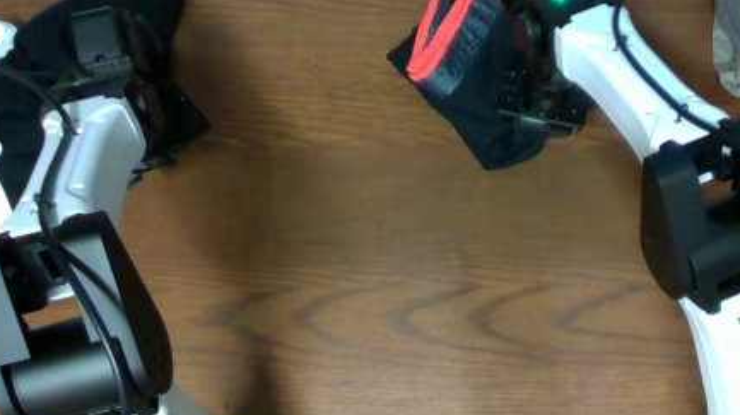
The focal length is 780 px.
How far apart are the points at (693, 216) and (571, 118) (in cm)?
32.0
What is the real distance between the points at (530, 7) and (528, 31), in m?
0.031
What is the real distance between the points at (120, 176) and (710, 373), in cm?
49.7
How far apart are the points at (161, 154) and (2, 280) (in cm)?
37.7
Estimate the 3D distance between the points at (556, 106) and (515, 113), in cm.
4.7
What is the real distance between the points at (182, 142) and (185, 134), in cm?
1.0
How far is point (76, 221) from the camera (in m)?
0.473
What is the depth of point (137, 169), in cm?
81.7
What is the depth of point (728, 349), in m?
0.616
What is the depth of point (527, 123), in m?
0.878
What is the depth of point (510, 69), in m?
0.879
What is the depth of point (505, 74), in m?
0.876
